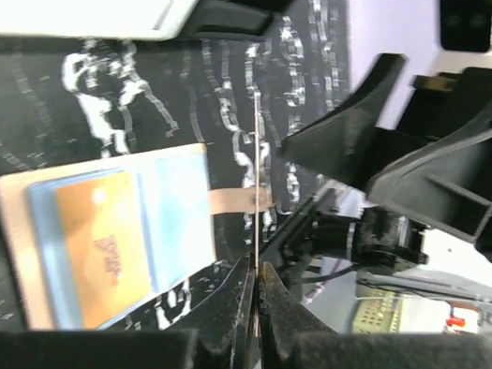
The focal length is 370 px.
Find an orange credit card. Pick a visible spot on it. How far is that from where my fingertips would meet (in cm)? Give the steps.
Where the fingertips would meet: at (256, 267), depth ≈ 14.9 cm
Orange credit card: at (99, 209), depth ≈ 21.0 cm
Forward = object depth − fingertip depth = 21.0 − 14.9 = 6.1 cm
Right of the fingertips ≈ -9.0 cm
Down from the fingertips ≈ -2.6 cm
Total distance = √(forward² + right² + down²) = √(6.1² + (-9.0)² + (-2.6)²) = 11.2 cm
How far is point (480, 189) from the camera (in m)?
0.206
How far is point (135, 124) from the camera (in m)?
0.240
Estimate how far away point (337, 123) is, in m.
0.246
